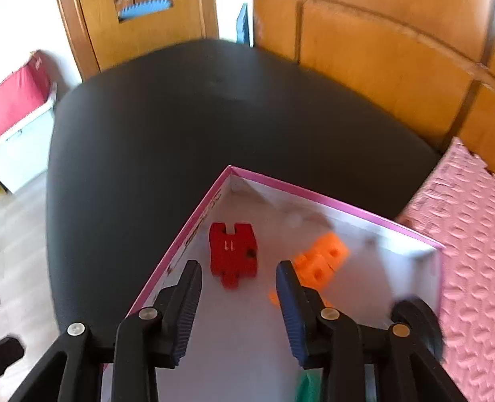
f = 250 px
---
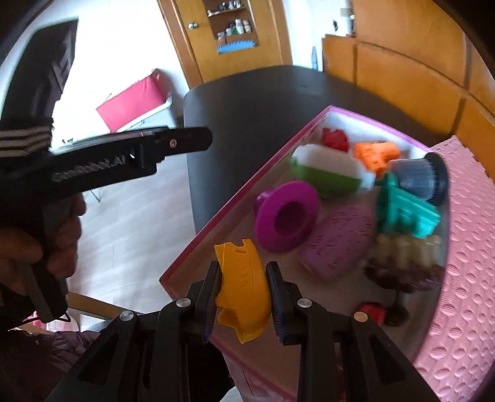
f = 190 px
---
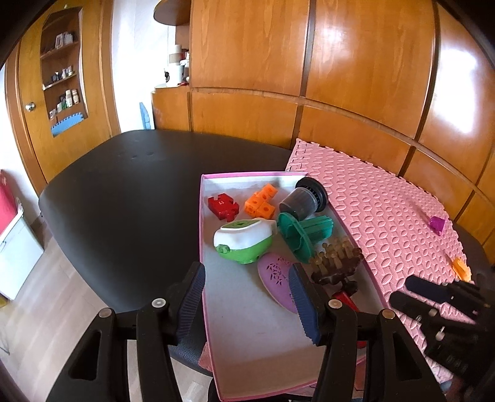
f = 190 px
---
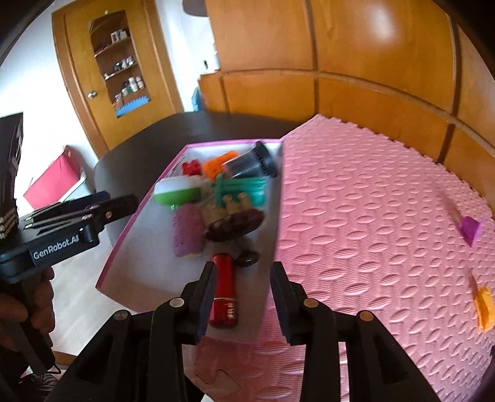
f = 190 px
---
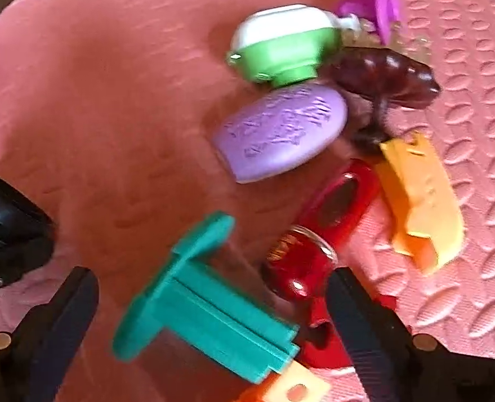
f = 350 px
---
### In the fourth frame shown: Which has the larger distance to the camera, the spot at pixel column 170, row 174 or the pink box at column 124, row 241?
the spot at pixel column 170, row 174

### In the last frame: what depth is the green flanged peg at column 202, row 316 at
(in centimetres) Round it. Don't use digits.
twelve centimetres

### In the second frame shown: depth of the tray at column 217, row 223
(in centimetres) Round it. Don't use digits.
fifteen centimetres

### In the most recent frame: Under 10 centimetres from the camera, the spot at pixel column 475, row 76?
no

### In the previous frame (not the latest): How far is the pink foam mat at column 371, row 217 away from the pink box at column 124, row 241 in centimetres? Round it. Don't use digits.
thirty-three centimetres

